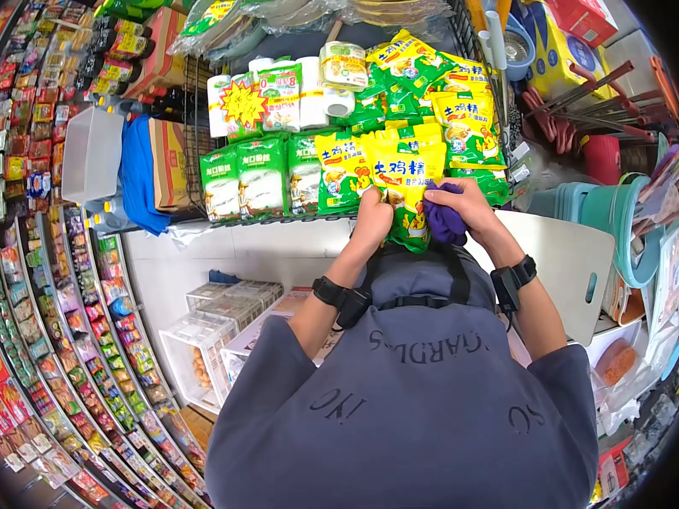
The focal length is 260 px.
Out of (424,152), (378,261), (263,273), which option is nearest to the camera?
(424,152)

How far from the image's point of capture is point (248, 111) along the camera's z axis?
0.575m

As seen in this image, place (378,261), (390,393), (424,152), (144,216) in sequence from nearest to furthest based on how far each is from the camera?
(390,393) → (424,152) → (378,261) → (144,216)

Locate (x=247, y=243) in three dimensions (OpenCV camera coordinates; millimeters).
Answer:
(-546, -68, 1480)

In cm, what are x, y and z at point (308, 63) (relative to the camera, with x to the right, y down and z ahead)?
(-6.5, -48.4, 52.8)

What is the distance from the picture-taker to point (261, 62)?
53.1 centimetres

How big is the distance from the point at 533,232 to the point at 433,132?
21.32 inches

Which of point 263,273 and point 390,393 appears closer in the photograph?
point 390,393

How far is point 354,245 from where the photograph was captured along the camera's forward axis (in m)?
0.406

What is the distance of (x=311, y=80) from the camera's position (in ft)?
1.775

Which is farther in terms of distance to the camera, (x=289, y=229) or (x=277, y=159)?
(x=289, y=229)

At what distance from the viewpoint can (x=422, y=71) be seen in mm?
449

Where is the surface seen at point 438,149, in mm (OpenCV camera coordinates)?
(170, -175, 392)

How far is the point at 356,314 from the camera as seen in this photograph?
0.403 metres

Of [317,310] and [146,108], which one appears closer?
[317,310]

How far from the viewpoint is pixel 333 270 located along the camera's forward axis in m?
0.417

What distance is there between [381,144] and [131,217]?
29.81 inches

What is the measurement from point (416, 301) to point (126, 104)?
1085 mm

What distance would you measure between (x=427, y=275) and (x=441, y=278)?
2.3 centimetres

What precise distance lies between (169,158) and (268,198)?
34.0cm

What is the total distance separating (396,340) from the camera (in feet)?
1.044

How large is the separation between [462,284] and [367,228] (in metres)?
0.180

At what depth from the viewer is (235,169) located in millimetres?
617
